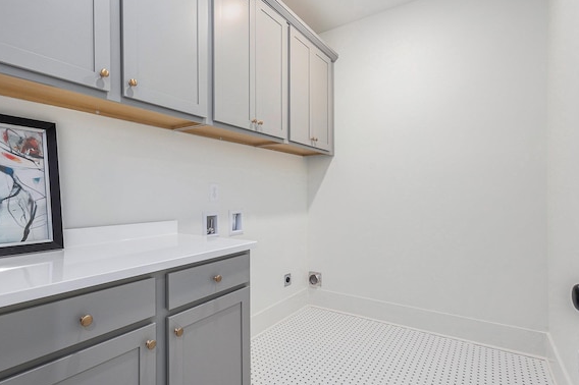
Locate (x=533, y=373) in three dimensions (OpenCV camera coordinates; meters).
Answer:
(1.48, 1.10, 1.86)

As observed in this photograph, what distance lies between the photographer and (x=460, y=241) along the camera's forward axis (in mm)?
2343

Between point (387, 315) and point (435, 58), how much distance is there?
2.12 metres

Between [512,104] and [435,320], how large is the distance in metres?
1.68

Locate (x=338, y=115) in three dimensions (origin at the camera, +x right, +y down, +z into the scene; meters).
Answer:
(0.46, -0.71, 2.87)

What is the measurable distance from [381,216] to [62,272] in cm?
230

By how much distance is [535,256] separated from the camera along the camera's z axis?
2089mm

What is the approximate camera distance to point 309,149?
2540 millimetres

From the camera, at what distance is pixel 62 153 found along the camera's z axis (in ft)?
4.29

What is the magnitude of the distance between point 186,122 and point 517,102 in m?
2.19

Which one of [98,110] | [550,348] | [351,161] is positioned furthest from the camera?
[351,161]

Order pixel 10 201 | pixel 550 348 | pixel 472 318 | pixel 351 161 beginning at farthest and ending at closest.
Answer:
pixel 351 161, pixel 472 318, pixel 550 348, pixel 10 201

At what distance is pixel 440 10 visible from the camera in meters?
2.42

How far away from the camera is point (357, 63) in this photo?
9.11 ft

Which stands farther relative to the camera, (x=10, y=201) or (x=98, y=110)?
(x=98, y=110)

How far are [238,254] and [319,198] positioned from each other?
1.67 metres

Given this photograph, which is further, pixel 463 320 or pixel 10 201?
pixel 463 320

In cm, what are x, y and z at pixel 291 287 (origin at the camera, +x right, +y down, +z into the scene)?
(1, 87, 279)

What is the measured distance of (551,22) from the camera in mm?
1915

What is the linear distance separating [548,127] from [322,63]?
5.56 feet

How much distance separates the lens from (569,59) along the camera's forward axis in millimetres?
1497

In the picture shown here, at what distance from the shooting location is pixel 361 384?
1.73 metres

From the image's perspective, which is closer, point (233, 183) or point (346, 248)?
point (233, 183)
